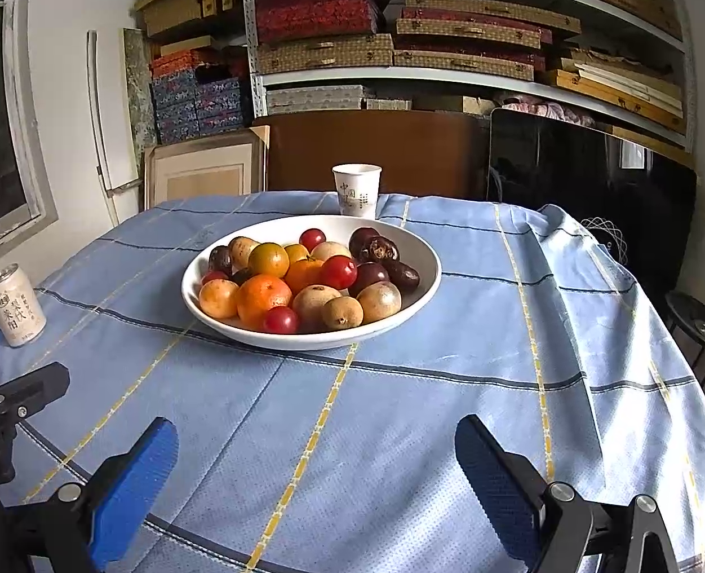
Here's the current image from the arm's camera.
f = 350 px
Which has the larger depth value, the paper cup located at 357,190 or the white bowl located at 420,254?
the paper cup
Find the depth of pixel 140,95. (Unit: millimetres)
1306 millimetres
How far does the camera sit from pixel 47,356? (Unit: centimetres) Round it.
26 centimetres
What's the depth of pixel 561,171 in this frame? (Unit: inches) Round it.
41 inches
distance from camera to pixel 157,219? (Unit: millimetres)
605 millimetres
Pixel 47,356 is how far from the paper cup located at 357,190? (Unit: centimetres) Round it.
46 centimetres
